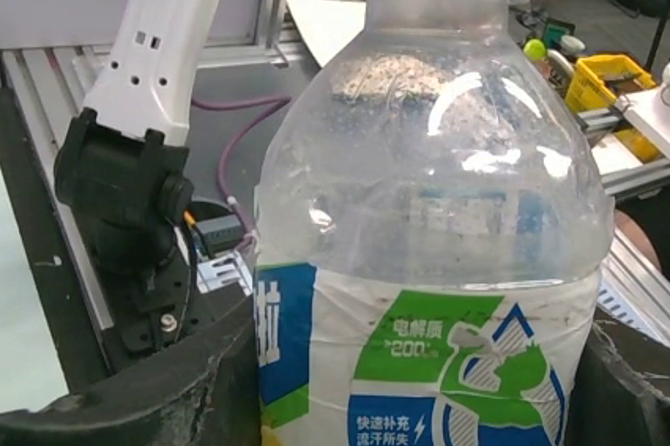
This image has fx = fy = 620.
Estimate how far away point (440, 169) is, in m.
0.09
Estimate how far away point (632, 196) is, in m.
0.86
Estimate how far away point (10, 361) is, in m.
0.45
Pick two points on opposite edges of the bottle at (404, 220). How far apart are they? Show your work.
Real span: about 6.0 cm
Edge pixels: (257, 220), (610, 220)
Span in pixels = 610 - 257 = 353 px
